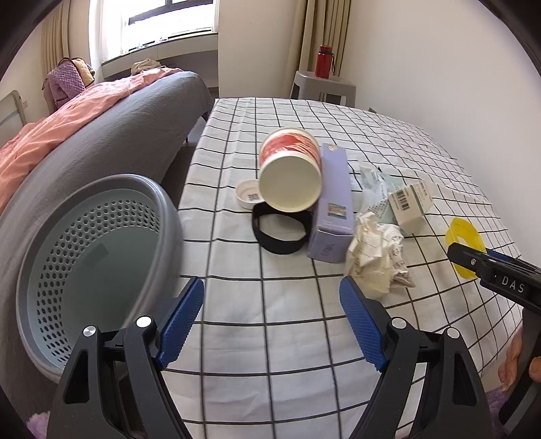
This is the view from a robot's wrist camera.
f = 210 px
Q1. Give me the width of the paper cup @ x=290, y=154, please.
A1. The physical width of the paper cup @ x=290, y=154 comes out to 1.9 in.

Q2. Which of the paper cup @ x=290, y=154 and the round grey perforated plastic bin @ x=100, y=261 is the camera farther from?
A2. Of the two, the paper cup @ x=290, y=154 and the round grey perforated plastic bin @ x=100, y=261, the farther is the round grey perforated plastic bin.

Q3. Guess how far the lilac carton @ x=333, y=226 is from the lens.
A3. Along the camera's viewing axis, the lilac carton @ x=333, y=226 is 6.1 in out.

